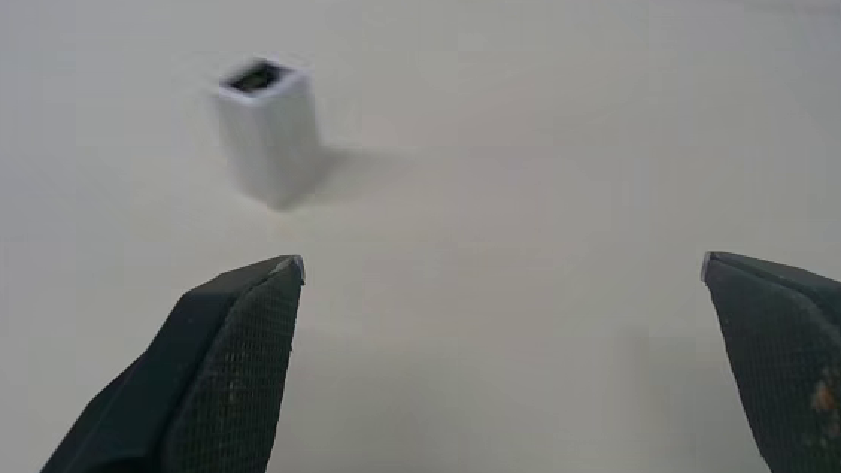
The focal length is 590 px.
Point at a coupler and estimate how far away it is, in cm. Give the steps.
Location: (269, 127)
Edge pixels: (251, 62), (292, 207)
Size in the image = √((292 − 251)² + (207 − 62)²) = 151 px
Real size ≈ 3.7 cm
Distance from the camera = focal length × real size ÷ size in the image = 590 × 3.7 ÷ 151 = 14.5 cm
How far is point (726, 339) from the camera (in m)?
0.092
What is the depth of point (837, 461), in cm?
6.6
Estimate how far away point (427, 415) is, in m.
0.090
